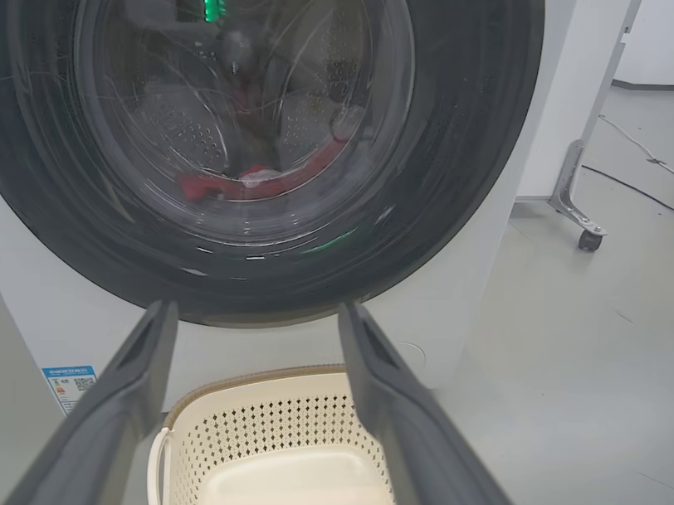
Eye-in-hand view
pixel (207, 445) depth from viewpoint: 469 millimeters
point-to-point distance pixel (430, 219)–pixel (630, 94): 2846 millimeters
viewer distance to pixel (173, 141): 390 millimeters
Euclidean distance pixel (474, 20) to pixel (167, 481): 488 millimeters
